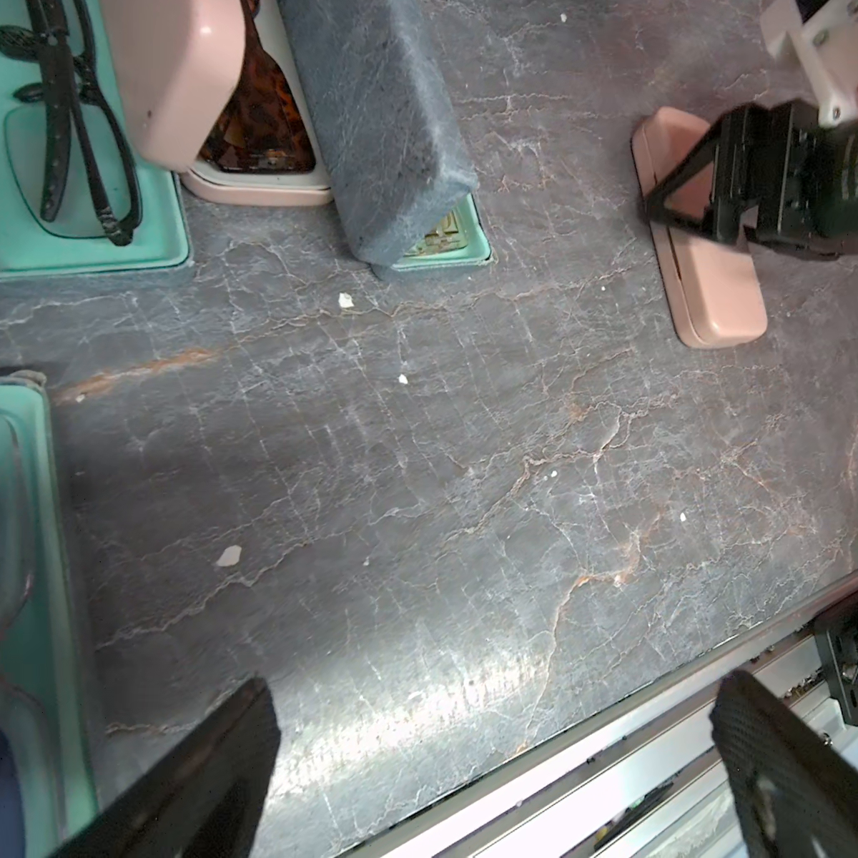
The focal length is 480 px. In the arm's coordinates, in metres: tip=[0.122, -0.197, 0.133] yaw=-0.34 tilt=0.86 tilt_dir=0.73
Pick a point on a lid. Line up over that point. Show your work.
Lid: pixel (176, 43)
Spot straight below the gripper: (349, 627)
Error right in the image ≈ -0.081 m
Error up in the image ≈ 0.168 m
Image right, in the arm's axes = (cos(yaw), sin(yaw)) = (cos(-0.34), sin(-0.34)) = (0.943, -0.333)
Image up, in the arm's axes = (-sin(yaw), cos(yaw)) = (0.333, 0.943)
Move = error right × image right + error up × image up = -0.081 × (0.943, -0.333) + 0.168 × (0.333, 0.943) = (-0.020, 0.185) m
Target = tip + move = (0.122, -0.197) + (-0.020, 0.185) = (0.102, -0.012) m
Length of the move = √((-0.020)² + 0.185²) = 0.186 m
Already lined up (within 0.02 m)? 0.186 ≥ 0.02, so no
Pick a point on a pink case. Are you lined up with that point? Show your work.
Pink case: pixel (711, 281)
Spot straight below the gripper: (349, 627)
Error right in the image ≈ 0.219 m
Error up in the image ≈ 0.196 m
Image right, in the arm's axes = (cos(yaw), sin(yaw)) = (cos(-0.34), sin(-0.34)) = (0.943, -0.333)
Image up, in the arm's axes = (-sin(yaw), cos(yaw)) = (0.333, 0.943)
Move = error right × image right + error up × image up = 0.219 × (0.943, -0.333) + 0.196 × (0.333, 0.943) = (0.272, 0.112) m
Target = tip + move = (0.122, -0.197) + (0.272, 0.112) = (0.394, -0.085) m
Length of the move = √(0.272² + 0.112²) = 0.294 m
Lined up (within 0.02 m)? 0.294 ≥ 0.02, so no
